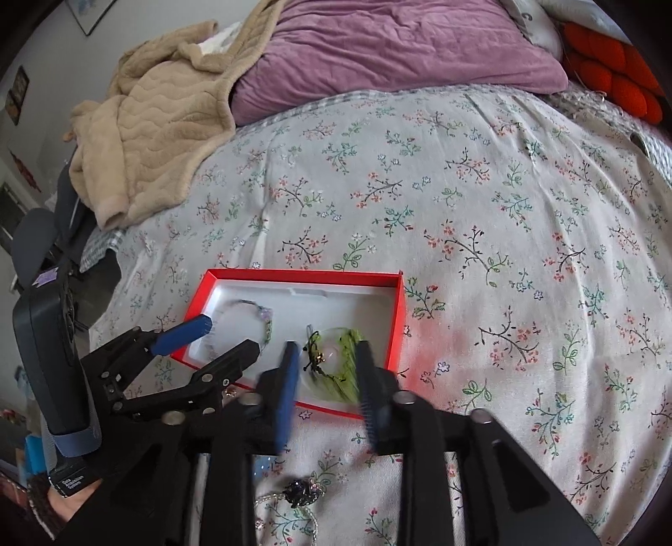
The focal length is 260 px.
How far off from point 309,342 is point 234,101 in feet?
2.003

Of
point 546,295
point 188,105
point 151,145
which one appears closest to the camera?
point 546,295

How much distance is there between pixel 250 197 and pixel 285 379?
317mm

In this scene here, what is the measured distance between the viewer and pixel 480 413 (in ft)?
0.209

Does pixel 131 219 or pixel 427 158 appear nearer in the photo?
pixel 427 158

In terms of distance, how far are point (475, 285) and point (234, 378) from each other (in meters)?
0.195

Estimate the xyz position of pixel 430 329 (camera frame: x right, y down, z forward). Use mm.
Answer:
(79, 35, 190)

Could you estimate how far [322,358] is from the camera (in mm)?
170

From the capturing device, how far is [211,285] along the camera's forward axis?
23.3 centimetres

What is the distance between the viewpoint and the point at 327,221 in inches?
11.11

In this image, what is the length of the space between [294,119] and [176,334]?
0.401 metres

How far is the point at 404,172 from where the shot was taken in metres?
0.273

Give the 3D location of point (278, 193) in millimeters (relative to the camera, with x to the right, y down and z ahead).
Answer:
(-67, -119, 321)

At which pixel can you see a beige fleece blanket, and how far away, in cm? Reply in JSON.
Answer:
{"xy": [160, 139], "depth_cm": 48.2}

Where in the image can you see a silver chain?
[303,492]

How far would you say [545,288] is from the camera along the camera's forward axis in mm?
161

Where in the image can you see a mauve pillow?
(399, 55)

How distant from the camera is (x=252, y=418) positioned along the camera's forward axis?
7.1 cm

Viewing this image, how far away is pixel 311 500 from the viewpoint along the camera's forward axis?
143 millimetres

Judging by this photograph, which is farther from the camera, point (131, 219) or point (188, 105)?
point (131, 219)
